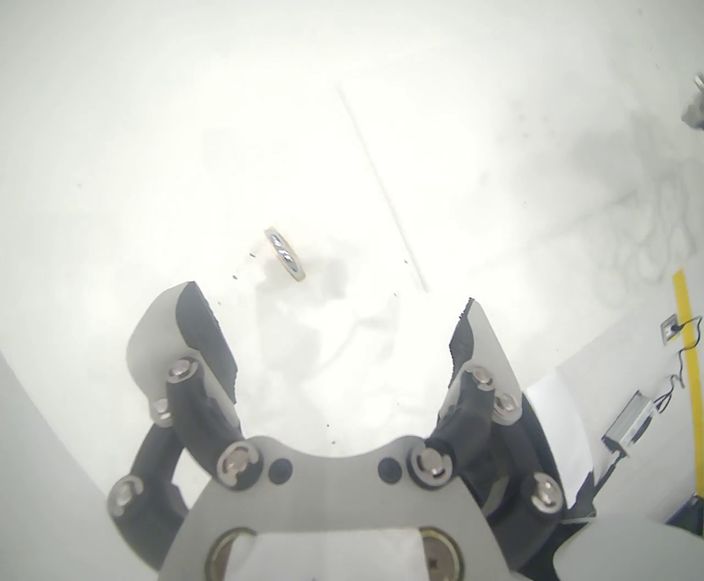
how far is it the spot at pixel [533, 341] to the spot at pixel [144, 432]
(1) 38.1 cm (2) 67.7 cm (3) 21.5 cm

(1)

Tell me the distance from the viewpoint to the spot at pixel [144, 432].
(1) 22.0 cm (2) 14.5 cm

(1)

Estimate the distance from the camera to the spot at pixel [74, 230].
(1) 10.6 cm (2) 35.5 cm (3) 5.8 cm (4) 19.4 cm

(4)

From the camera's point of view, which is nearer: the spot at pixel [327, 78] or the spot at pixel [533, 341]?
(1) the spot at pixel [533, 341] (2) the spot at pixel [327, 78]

(2)

